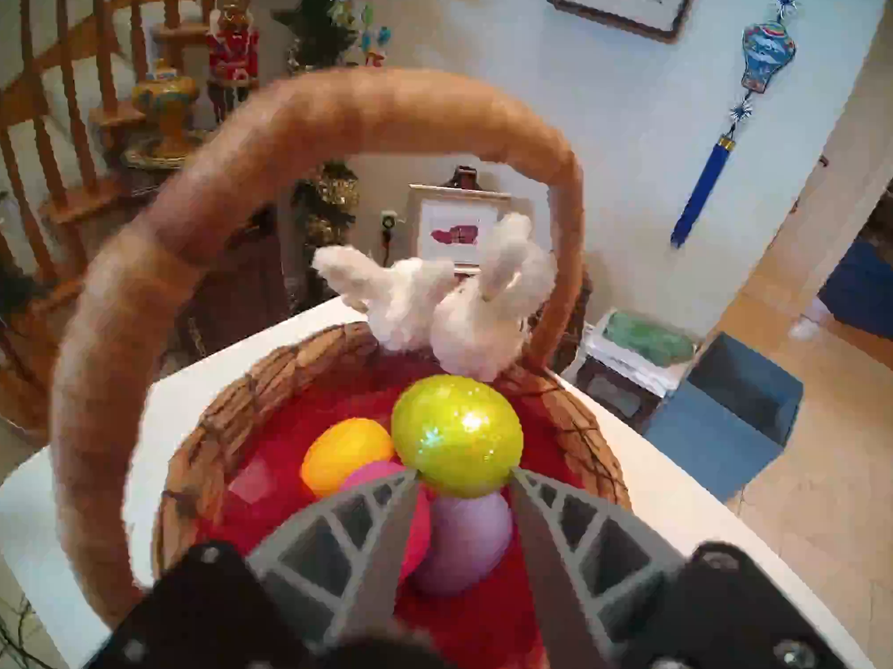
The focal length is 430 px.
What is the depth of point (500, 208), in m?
1.326
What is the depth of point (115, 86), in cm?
87.7
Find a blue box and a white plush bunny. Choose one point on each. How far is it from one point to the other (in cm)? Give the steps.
Blue box: at (726, 422), depth: about 113.1 cm
White plush bunny: at (477, 337), depth: about 23.4 cm
Difference in the image plane: about 73.7 cm
Depth difference = 113.1 - 23.4 = 89.7 cm
Distance = sqrt(difference in the image plane^2 + depth difference^2) = sqrt(73.7^2 + 89.7^2) = 116.1 cm
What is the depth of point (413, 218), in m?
1.305
